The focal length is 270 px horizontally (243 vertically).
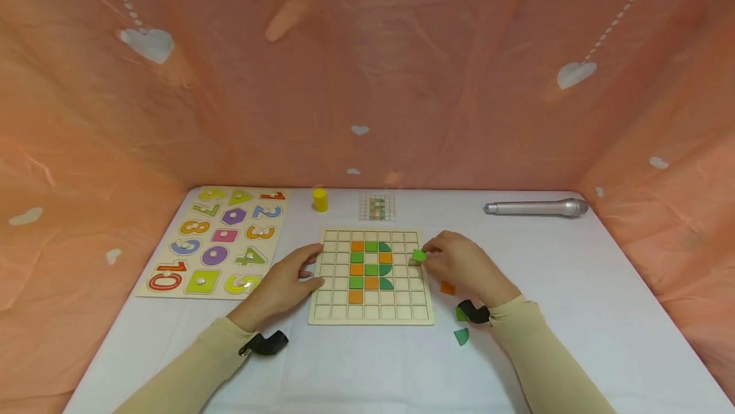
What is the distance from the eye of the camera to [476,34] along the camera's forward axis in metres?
0.35

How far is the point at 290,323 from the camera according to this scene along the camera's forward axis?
0.47m

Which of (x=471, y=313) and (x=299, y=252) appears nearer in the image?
(x=471, y=313)

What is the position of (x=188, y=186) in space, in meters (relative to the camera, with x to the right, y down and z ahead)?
(-0.417, -0.049, 0.620)

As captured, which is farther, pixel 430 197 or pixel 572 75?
pixel 430 197

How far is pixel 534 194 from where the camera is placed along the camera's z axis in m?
0.69

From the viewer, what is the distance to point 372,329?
0.47 meters

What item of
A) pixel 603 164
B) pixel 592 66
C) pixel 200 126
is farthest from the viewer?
pixel 603 164

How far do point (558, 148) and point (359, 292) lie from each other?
1.702ft

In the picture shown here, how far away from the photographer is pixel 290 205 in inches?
24.98

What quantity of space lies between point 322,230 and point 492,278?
1.143 ft

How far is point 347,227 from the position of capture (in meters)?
0.61

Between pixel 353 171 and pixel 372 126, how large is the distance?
0.502ft

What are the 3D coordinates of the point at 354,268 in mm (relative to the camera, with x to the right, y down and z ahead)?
(-34, 138, 537)

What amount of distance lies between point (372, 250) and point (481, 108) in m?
0.36

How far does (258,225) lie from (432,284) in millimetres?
388

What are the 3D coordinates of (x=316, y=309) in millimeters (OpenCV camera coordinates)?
(-97, 204, 482)

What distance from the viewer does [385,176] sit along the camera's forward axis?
632 millimetres

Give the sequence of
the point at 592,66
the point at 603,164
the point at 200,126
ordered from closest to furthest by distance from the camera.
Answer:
the point at 592,66
the point at 200,126
the point at 603,164

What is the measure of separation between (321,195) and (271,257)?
0.18 meters

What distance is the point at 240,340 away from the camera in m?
0.38

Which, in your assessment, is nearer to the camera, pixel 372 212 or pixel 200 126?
pixel 200 126

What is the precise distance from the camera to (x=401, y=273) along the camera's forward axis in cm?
53.9
